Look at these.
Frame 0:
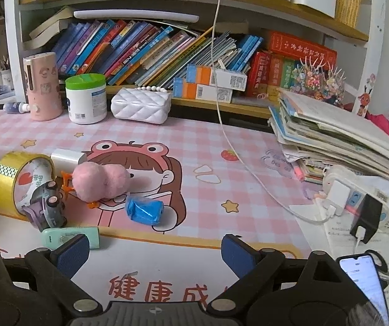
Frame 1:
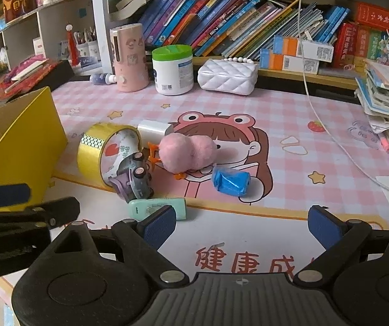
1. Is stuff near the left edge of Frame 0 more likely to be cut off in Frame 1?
no
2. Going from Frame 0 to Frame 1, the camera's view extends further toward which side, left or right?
left
